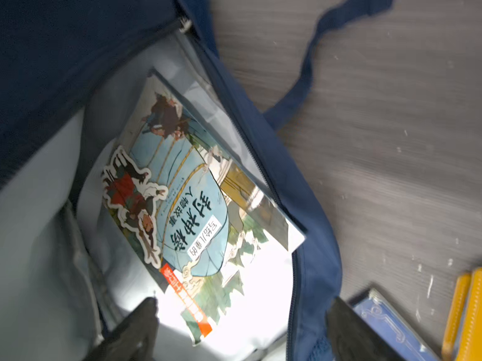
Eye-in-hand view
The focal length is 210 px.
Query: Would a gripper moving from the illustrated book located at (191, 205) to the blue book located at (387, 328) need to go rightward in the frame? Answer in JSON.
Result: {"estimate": "yes"}
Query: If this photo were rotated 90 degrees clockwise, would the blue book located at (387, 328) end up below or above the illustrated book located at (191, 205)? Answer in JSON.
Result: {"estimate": "below"}
